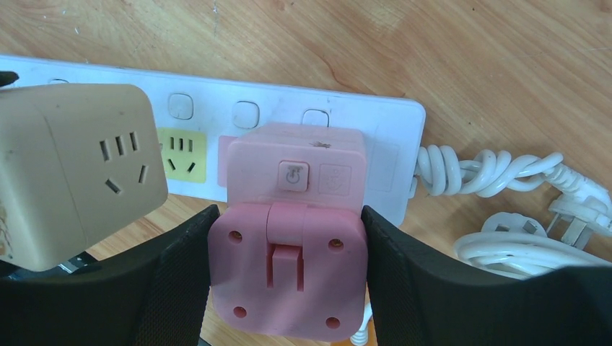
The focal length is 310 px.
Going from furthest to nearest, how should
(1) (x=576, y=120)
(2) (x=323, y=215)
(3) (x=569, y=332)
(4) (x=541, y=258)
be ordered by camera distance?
(1) (x=576, y=120), (4) (x=541, y=258), (2) (x=323, y=215), (3) (x=569, y=332)

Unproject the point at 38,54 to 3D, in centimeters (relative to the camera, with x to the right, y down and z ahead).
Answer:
(-19.6, -8.7, 22.8)

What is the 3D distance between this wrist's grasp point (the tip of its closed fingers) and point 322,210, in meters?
0.031

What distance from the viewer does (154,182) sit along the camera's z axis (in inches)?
5.52

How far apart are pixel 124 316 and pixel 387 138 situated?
147 millimetres

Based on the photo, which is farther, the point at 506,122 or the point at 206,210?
the point at 506,122

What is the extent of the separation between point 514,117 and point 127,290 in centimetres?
21.9

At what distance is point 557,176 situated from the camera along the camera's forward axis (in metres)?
0.177

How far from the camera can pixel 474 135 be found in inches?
7.80

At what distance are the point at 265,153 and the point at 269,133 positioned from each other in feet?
0.072

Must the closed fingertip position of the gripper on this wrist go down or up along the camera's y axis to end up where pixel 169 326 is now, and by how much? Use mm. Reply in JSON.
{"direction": "down", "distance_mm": 26}

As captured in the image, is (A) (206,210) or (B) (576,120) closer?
(A) (206,210)

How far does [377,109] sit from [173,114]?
0.124 meters

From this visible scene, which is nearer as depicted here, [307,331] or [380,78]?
[307,331]

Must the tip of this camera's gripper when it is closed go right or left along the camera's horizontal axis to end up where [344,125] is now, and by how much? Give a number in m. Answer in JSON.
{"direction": "right", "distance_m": 0.029}

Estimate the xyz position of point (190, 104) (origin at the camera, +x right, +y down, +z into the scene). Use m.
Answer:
(-0.069, -0.041, 0.189)

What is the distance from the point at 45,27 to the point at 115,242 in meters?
0.173

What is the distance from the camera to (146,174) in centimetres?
13.5

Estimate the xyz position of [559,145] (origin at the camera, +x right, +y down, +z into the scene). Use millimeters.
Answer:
(161, -16, 192)

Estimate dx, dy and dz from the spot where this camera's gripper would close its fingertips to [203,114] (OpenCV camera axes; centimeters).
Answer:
(-5.5, -5.4, 4.1)

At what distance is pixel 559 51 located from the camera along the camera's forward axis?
17.9 centimetres

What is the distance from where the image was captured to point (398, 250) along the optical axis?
0.090 metres

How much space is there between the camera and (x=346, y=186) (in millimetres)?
125

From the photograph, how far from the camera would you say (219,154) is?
19.3 cm

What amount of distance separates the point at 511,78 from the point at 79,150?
22.4cm

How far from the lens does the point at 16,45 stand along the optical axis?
0.229 metres

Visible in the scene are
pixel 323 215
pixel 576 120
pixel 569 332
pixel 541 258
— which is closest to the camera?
pixel 569 332
